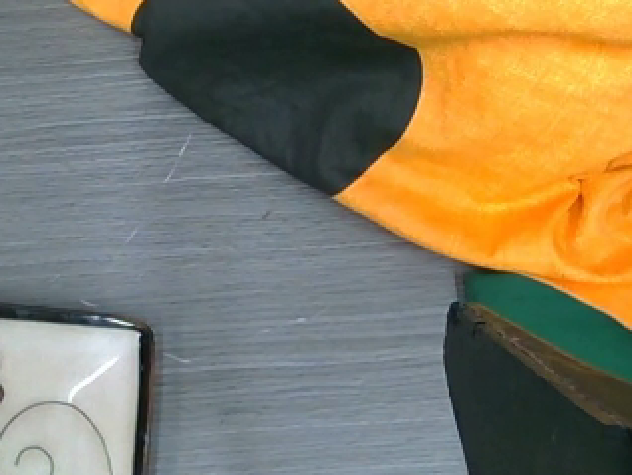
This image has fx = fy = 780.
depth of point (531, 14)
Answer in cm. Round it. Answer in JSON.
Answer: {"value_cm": 28}
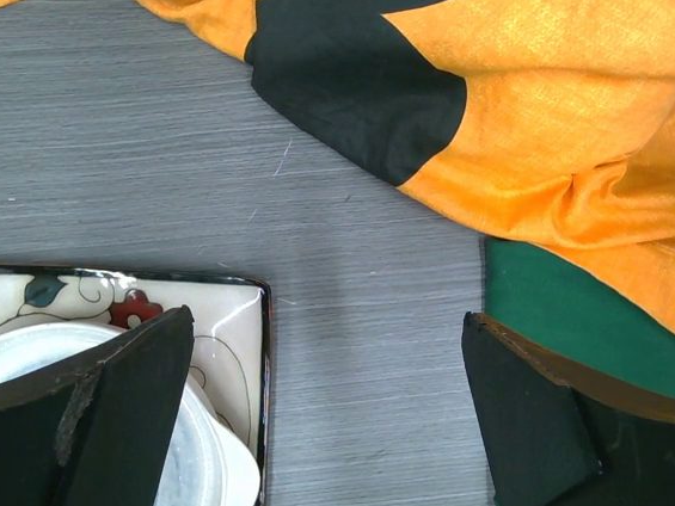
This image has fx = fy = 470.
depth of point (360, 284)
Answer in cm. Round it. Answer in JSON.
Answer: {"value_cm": 31}
